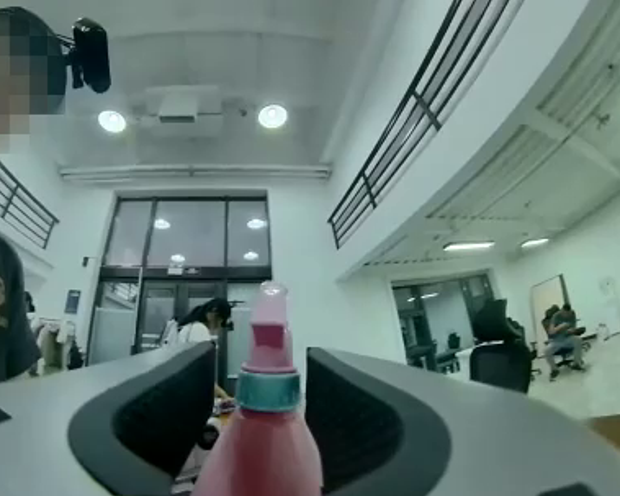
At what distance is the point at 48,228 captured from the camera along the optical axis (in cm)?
310.8

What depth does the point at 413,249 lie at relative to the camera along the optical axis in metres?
3.989

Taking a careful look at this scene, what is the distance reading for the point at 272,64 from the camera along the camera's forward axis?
3.302 m

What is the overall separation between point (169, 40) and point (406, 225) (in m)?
4.217

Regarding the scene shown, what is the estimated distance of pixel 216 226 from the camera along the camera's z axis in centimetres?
450.2

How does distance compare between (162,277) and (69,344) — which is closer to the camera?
(69,344)

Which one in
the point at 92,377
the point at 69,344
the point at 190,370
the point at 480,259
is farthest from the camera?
the point at 480,259

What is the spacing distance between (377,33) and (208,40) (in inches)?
97.00

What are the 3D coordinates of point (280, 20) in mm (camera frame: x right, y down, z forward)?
(-275, -3265, 2705)

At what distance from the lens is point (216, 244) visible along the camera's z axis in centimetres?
437.1

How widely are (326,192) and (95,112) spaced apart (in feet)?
15.651

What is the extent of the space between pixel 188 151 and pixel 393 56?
3.982 m

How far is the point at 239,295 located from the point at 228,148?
2900 mm

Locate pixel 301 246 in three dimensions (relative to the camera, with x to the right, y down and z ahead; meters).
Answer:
(-0.144, -0.028, 4.448)

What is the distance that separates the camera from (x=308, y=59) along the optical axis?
10.978 feet

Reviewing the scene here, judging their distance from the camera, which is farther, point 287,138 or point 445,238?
point 287,138

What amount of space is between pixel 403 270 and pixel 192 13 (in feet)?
17.839

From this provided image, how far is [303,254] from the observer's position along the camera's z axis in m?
4.402

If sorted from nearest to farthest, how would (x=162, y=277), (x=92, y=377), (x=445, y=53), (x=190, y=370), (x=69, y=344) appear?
(x=92, y=377) < (x=190, y=370) < (x=445, y=53) < (x=69, y=344) < (x=162, y=277)

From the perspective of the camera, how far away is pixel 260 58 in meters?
3.169

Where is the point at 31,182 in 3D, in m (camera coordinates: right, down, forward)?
(-4.924, -1.085, 2.599)

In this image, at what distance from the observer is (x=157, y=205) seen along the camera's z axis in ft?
14.240
